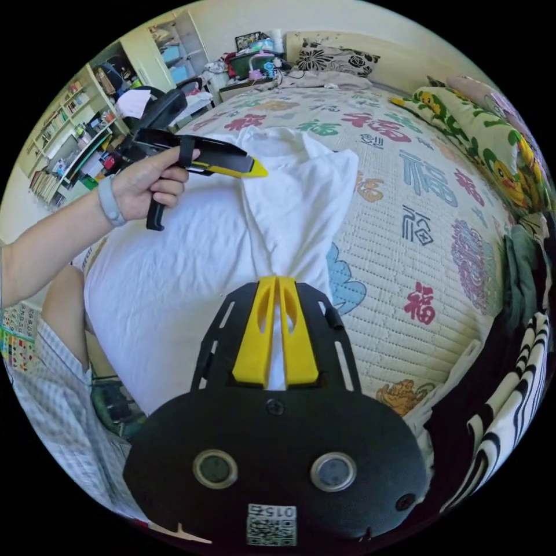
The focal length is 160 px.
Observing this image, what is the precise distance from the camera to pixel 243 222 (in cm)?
22.7

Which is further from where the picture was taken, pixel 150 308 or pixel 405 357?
pixel 150 308

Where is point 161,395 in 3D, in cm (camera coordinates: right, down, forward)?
(-17.0, 17.0, 16.8)

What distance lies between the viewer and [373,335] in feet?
0.51

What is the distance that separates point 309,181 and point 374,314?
0.697 feet

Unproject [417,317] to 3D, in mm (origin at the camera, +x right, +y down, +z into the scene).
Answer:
(171, 45, 150)

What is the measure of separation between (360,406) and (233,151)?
10.90 inches

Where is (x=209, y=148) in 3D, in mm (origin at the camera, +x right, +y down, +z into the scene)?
(-88, -175, 163)

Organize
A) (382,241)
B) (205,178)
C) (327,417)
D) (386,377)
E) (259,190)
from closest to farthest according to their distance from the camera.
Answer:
(327,417) < (386,377) < (382,241) < (259,190) < (205,178)

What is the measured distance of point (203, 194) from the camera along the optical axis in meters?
0.27

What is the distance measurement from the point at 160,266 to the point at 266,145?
0.34 metres

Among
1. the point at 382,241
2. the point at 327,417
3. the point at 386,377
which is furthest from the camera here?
the point at 382,241

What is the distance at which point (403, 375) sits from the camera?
0.438 feet

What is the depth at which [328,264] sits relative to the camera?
18.8 centimetres

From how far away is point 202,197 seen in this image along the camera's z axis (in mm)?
267

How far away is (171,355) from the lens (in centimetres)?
18.5

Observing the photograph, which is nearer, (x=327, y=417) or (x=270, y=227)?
(x=327, y=417)

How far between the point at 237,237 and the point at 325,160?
0.20 meters

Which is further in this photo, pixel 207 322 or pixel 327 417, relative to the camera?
pixel 207 322

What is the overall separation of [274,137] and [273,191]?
21.9cm

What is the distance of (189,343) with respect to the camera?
187 millimetres

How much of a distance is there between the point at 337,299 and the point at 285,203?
0.15 meters

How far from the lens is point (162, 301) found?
21.2cm
